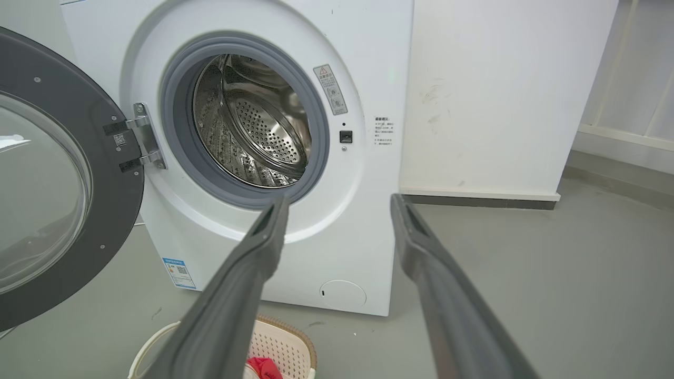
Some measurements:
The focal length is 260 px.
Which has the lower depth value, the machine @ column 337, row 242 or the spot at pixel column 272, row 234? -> The spot at pixel column 272, row 234 sits closer.
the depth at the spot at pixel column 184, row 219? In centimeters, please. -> 60.5 cm from the camera.
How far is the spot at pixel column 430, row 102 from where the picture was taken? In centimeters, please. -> Somewhere near 93.9 cm.
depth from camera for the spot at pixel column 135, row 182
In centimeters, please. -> 51.3 cm or so.
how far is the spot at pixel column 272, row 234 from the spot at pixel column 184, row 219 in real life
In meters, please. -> I get 0.615 m.
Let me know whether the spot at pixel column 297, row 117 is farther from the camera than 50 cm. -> Yep.
